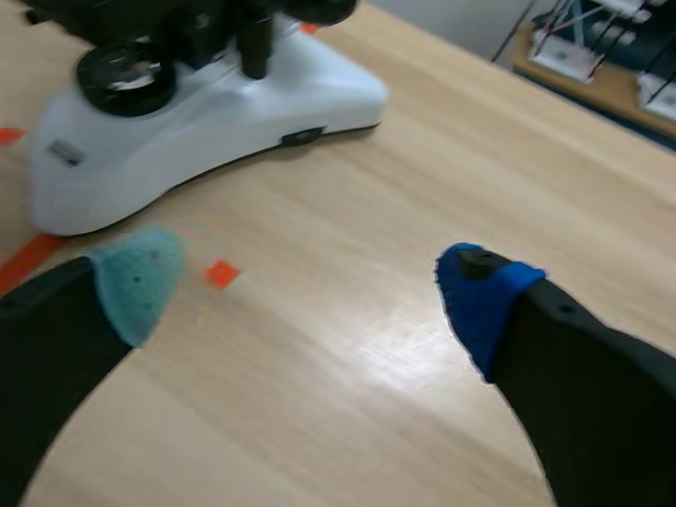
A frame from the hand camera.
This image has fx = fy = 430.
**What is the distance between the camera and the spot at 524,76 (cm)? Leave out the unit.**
100.0

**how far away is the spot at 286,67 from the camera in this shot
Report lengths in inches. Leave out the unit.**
13.7

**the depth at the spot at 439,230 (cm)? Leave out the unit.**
36.7

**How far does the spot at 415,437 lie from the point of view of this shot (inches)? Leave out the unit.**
11.1

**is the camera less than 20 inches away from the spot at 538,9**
No

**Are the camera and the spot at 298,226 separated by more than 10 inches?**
Yes

